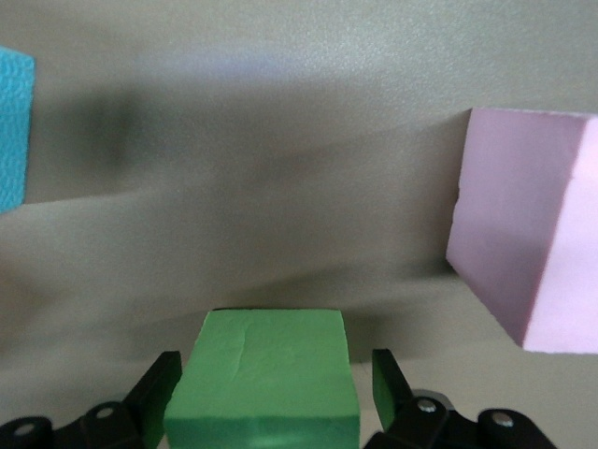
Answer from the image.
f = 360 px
Input: Find the distance between point (x=63, y=325) and the camera.
Options: 8.1 cm | 33.7 cm | 16.5 cm
Output: 16.5 cm
Input: Estimate the camera's range to point (x=405, y=140).
Options: 13.7 cm | 29.4 cm
Output: 13.7 cm
Input: Estimate how far from the lens the green block at (x=262, y=365) is.
Options: 12.6 cm | 23.1 cm
Output: 12.6 cm
Input: If I'm looking through this camera, how far away is point (x=208, y=255)?
Options: 10.4 cm | 15.3 cm | 7.1 cm
Output: 15.3 cm
